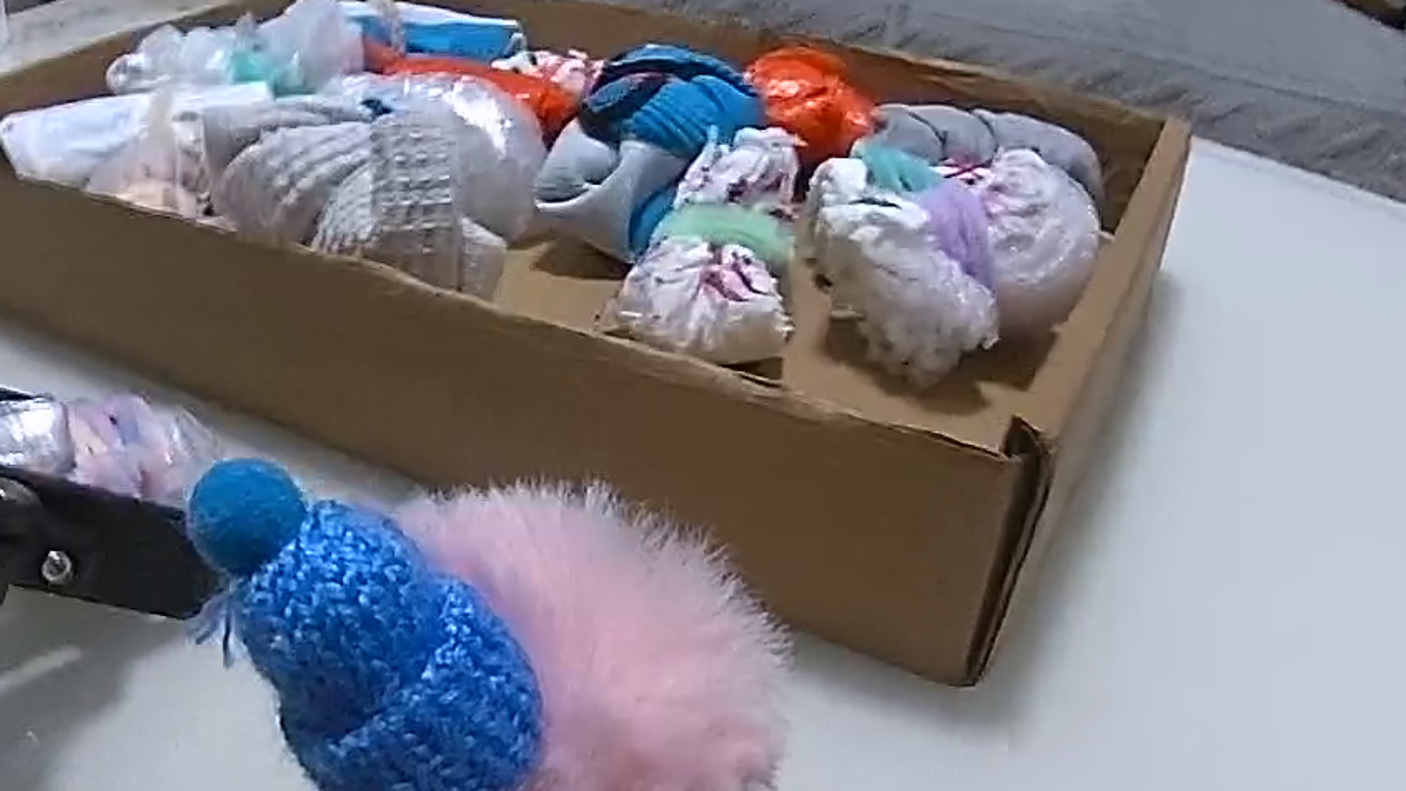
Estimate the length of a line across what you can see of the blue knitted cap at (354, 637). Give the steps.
Physical size ≈ 1.9 cm
Edges: (271, 684), (457, 581)
Apparent size = √((457 − 271)² + (684 − 581)²) = 213 px
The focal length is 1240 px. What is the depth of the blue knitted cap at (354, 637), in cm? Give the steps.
Depth = focal length × physical size ÷ apparent size = 1240 × 1.9 ÷ 213 = 11.1 cm
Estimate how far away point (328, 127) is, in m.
0.257
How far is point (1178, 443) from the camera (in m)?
0.238
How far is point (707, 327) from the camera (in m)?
0.245
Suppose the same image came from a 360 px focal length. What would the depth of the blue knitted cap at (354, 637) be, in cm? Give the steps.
Depth = focal length × physical size ÷ apparent size = 360 × 1.9 ÷ 213 = 3.2 cm
